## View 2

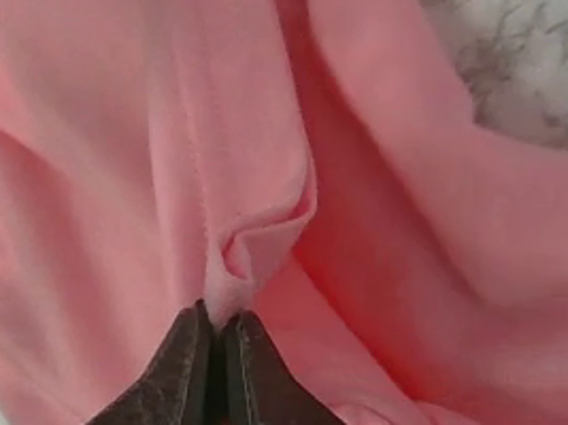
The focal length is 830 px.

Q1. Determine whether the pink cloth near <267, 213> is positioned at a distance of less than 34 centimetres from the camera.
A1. Yes.

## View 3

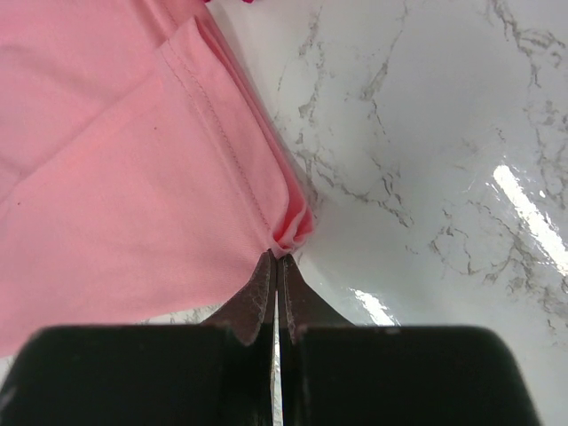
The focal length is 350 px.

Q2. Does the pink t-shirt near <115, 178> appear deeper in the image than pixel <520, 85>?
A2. Yes.

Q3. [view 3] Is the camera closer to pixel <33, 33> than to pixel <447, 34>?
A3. No.

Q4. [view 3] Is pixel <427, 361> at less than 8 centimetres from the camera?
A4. Yes.

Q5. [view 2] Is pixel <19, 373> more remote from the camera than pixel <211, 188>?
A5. Yes.

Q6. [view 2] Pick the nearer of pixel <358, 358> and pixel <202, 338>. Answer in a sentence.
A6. Pixel <202, 338> is the nearer one.

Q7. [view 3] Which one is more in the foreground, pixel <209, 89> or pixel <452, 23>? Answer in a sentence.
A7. Pixel <452, 23> is the nearer one.

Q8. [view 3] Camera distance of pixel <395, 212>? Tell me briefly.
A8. Approximately 14.3 centimetres.

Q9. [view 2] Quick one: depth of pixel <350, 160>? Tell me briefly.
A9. Approximately 19.1 centimetres.

